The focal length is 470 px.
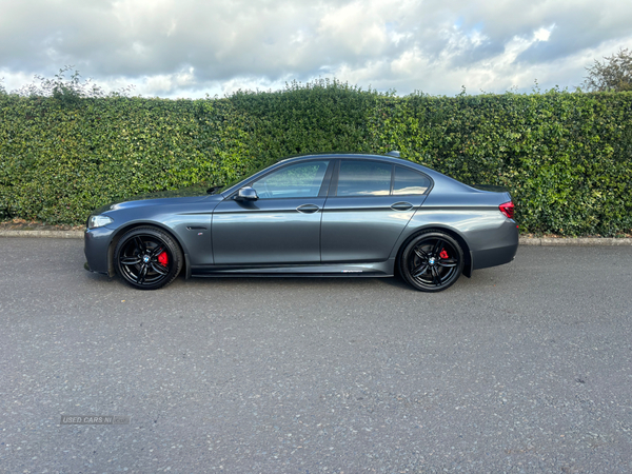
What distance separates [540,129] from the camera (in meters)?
8.50

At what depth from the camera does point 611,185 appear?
8641 millimetres

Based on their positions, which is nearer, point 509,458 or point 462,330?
point 509,458

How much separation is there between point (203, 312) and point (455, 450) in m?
2.89

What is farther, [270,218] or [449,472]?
[270,218]

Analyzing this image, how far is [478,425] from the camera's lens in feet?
9.26

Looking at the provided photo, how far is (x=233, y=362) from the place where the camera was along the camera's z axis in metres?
3.61

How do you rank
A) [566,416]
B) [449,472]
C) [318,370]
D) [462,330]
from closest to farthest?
[449,472] < [566,416] < [318,370] < [462,330]

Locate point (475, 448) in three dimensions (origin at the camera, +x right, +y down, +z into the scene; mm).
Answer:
(880, 1165, 2607)

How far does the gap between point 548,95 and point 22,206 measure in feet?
34.1

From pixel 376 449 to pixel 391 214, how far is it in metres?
3.13

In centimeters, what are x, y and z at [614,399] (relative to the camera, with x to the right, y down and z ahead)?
(196, 107, 310)

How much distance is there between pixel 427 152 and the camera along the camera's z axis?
892 centimetres

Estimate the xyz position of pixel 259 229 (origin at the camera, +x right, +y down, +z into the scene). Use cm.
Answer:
(-63, -9, 527)

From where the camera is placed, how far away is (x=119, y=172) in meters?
9.38

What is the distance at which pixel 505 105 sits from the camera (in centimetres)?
864

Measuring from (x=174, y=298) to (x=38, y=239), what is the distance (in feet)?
16.7

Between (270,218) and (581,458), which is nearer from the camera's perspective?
(581,458)

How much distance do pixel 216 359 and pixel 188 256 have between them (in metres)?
1.96

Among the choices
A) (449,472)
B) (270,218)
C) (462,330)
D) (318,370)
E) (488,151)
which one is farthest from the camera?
(488,151)

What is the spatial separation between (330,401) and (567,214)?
7392 millimetres

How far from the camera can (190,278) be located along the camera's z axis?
5914 millimetres

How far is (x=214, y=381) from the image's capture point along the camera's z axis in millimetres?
3322
